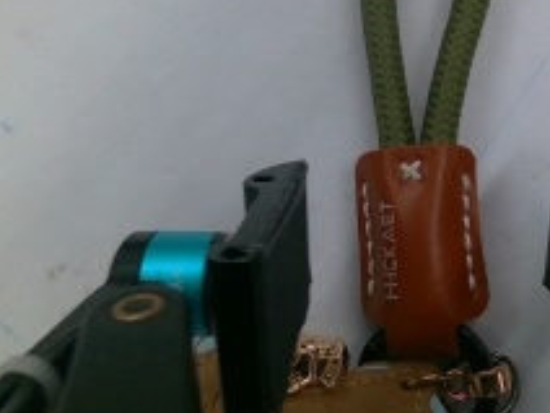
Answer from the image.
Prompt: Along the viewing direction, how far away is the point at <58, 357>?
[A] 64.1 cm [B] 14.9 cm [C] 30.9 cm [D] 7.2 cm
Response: D

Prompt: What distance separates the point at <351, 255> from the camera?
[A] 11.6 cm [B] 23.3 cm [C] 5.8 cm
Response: A

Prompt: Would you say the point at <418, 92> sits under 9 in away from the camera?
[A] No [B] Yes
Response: B

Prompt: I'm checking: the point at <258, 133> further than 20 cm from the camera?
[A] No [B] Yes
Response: A

